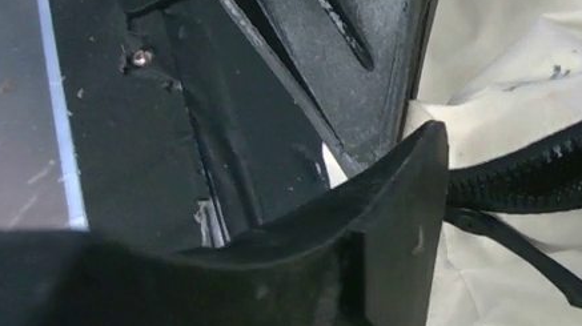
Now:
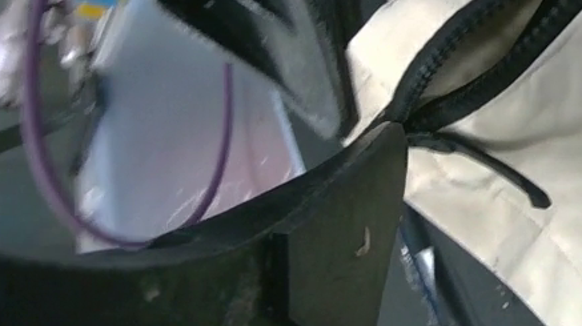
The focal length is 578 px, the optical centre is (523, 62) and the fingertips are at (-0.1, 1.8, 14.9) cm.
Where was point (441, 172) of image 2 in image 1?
[446, 250]
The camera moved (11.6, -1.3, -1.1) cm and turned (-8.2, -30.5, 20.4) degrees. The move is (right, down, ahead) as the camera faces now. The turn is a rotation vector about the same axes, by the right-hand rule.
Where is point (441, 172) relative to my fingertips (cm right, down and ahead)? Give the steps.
In image 1: (446, 250)
Lens distortion: small
Without the rotation = (446, 250) rotated by (8.2, 30.5, -20.4) degrees = (821, 134)
Parallax in x = 821 - 441 = 380 px
Pixels from centre = 821 - 523 = 298 px
Depth = (focal length × move right - pixels from centre × move ahead) / parallax = (578 × 11.6 - 298 × (-1.1)) / 380 = (6704.8 - (-327.8)) / 380 = 7032.6 / 380 = 18.5 cm
Right of the camera = (x - centre x) × depth / focal length = (441 - 523) × 18.5 / 578 = -2.6 cm
Down from the camera = (y - centre y) × depth / focal length = (172 - 62) × 18.5 / 578 = 3.5 cm
From the fingertips = (right, down, depth) - fingertips = (-2.6, 3.5, 18.5) - (-0.1, 1.8, 14.9) = (-2.5, 1.7, 3.6) cm
Would the fingertips close on that exact spot? no
